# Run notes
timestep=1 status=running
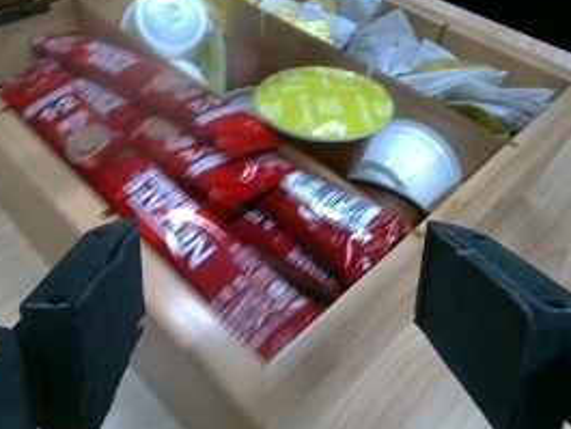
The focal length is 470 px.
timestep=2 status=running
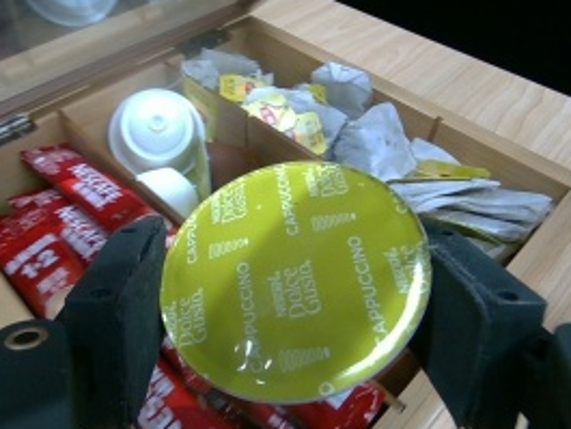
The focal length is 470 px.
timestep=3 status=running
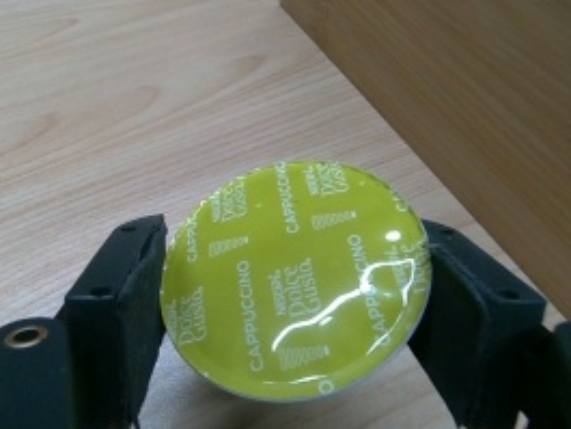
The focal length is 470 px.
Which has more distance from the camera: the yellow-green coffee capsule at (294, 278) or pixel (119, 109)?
pixel (119, 109)
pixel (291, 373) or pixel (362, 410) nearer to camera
pixel (291, 373)
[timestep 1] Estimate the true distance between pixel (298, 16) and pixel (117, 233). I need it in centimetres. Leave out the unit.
23.0
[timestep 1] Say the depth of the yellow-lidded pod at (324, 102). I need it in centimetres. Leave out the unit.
18.0
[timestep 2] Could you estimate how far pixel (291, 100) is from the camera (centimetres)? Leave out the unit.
27.2
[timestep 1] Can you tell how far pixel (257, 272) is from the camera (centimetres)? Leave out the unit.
13.7
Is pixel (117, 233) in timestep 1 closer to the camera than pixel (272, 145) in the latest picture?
yes
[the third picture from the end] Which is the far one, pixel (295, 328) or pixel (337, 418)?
pixel (337, 418)
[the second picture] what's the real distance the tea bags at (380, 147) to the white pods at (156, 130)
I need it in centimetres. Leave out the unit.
11.3
